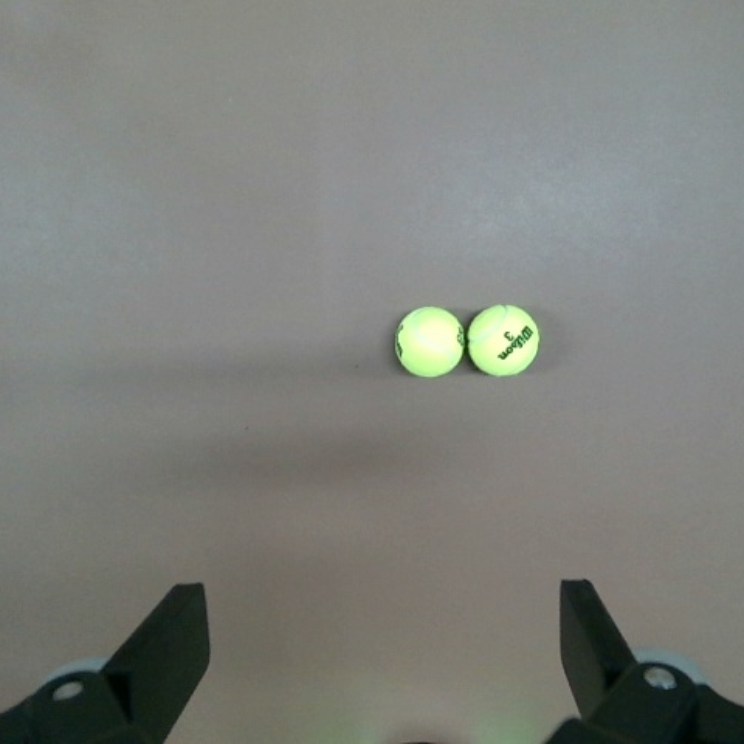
Please report the up or down distance, in the wrist camera image, between the gripper's pointing line and the tennis ball seen at (428, 334). Measure in m.
0.051 m up

Tell me the sideways offset of the tennis ball seen at (428, 334) relative to the end effector. Measure in m.
0.019 m to the right

how much further does the gripper need to advance to be level with the tennis ball seen at (428, 334)
Measure in m.
0.403 m

